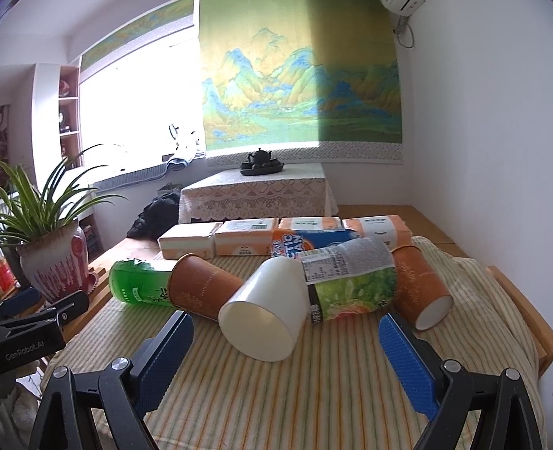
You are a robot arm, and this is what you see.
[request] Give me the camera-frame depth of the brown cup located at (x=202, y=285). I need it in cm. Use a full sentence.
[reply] In camera coordinates, the brown cup located at (x=202, y=285) has a depth of 24.9 cm.
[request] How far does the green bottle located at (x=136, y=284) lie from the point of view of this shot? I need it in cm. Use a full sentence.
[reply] From where the picture was taken, the green bottle located at (x=136, y=284) is about 27.6 cm away.
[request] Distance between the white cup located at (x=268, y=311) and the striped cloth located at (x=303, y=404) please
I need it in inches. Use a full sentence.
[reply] As the crow flies, the white cup located at (x=268, y=311) to the striped cloth located at (x=303, y=404) is 3.4 in.
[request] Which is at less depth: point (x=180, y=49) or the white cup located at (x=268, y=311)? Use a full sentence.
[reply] Between point (x=180, y=49) and the white cup located at (x=268, y=311), the one more in the foreground is the white cup located at (x=268, y=311).
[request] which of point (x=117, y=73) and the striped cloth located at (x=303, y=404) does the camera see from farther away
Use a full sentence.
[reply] Between point (x=117, y=73) and the striped cloth located at (x=303, y=404), the object deeper in the scene is point (x=117, y=73).
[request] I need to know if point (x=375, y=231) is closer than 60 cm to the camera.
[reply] yes
